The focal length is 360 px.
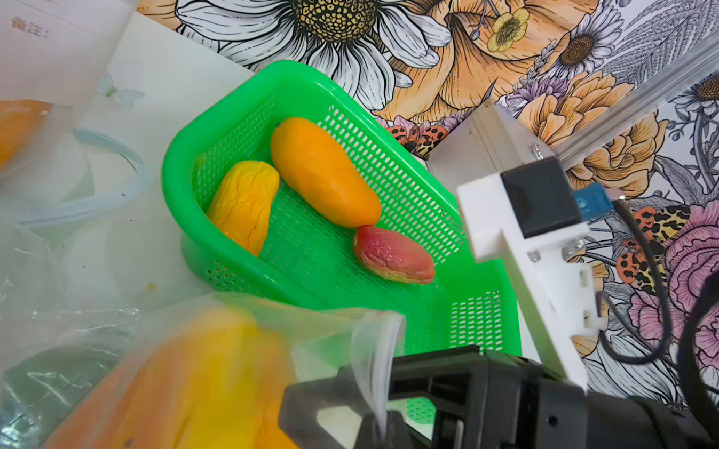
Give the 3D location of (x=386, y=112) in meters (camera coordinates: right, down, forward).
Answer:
(0.047, -0.176, 0.606)

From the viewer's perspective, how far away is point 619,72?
24.35 inches

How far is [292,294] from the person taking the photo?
0.250 m

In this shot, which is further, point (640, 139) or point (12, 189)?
point (640, 139)

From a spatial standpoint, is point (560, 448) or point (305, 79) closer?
point (560, 448)

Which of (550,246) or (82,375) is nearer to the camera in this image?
(550,246)

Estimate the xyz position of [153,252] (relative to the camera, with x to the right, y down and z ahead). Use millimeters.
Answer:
(-165, 22, 305)

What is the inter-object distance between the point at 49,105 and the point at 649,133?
859mm

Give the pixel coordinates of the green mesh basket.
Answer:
(228,105)

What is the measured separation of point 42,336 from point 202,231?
0.117m

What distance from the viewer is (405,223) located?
482 mm

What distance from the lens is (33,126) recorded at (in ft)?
0.772

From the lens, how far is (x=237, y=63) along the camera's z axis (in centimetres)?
48.5

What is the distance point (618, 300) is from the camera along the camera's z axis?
0.639 meters

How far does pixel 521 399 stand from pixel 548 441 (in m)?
0.015

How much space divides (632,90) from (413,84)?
0.452m

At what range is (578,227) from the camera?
0.140 meters

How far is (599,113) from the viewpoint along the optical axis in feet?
2.286

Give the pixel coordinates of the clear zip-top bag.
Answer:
[340,332]
